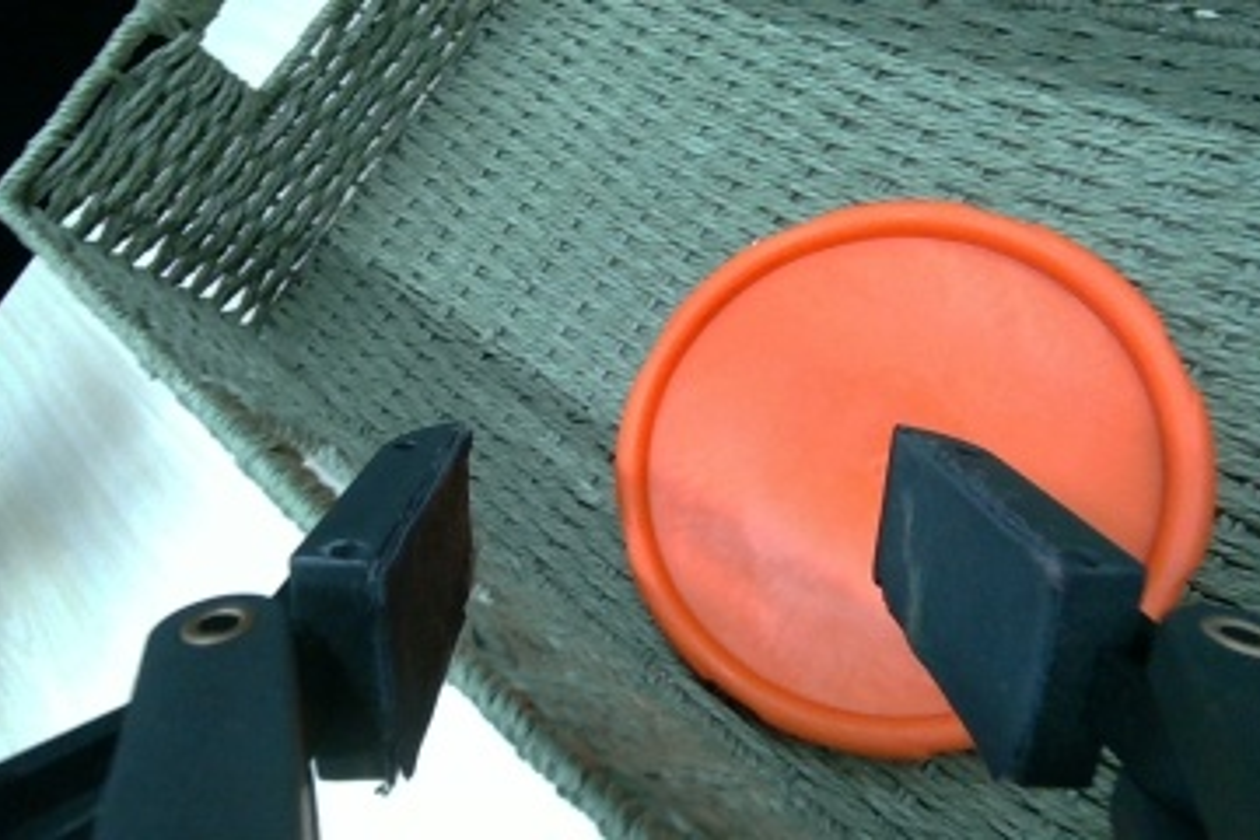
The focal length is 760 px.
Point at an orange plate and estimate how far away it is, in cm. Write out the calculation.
Position in the image: (918, 313)
Edges: (665, 631), (1143, 301)
Span in the image = sqrt((1143 - 665)**2 + (631 - 301)**2) = 581 px
Real span ~ 15.0 cm
Distance from the camera = focal length * real span / span in the image = 760 * 15.0 / 581 = 19.6 cm
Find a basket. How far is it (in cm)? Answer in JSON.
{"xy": [386, 243], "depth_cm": 34.0}
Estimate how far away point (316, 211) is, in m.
0.34
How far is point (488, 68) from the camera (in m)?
0.35
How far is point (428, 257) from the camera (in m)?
0.33
